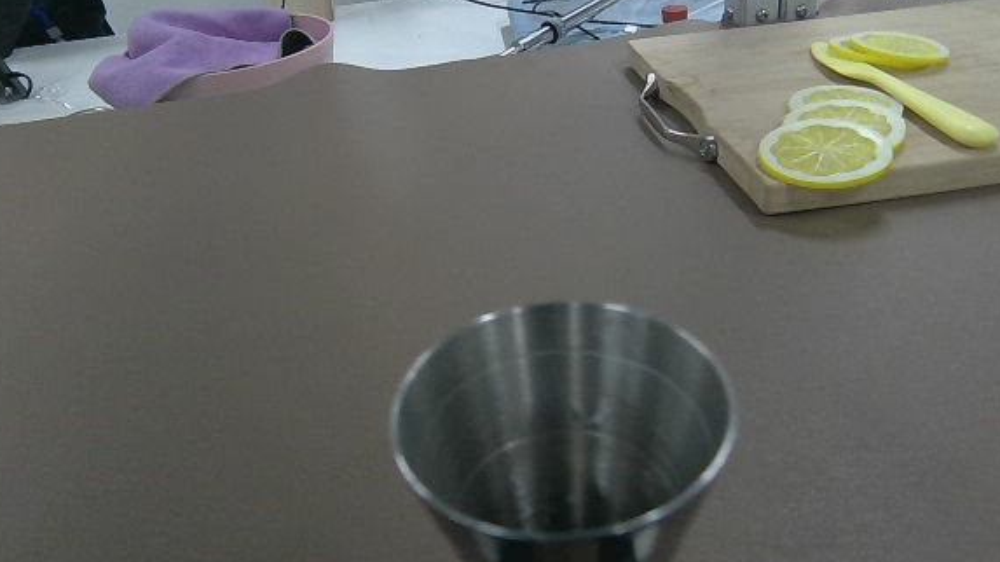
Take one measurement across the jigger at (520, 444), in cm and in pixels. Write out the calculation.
Real span: about 4.5 cm
Opposite edges: (400, 387), (685, 522)
Apparent span = sqrt((685 - 400)^2 + (522 - 387)^2) = 315 px
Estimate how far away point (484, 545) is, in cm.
11.0
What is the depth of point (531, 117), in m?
0.513
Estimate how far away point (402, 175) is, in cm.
45.7
